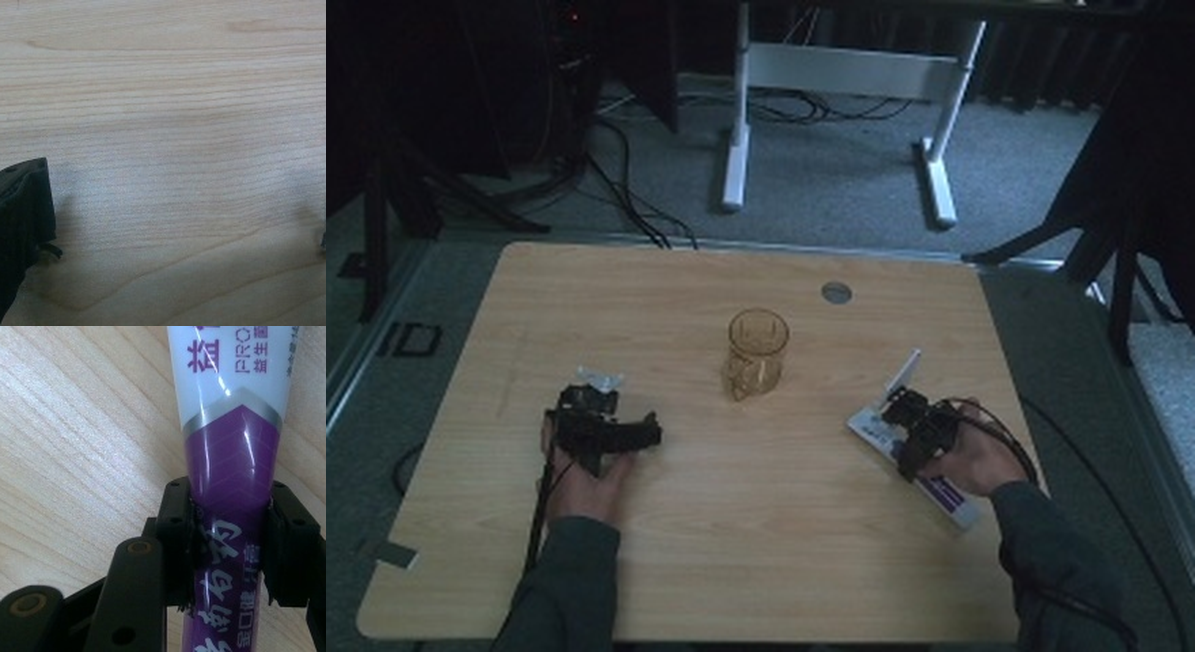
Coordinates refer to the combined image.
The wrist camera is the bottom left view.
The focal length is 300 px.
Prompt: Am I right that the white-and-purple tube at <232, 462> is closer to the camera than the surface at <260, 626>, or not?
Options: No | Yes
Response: Yes

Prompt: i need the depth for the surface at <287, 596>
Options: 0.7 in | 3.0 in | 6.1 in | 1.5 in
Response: 3.0 in

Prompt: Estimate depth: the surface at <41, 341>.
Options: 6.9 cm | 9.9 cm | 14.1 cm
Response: 9.9 cm

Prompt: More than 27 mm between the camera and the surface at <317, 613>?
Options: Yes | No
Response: Yes

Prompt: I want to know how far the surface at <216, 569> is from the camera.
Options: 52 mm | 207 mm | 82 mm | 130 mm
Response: 82 mm

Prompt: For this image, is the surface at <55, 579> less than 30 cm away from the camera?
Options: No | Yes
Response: Yes

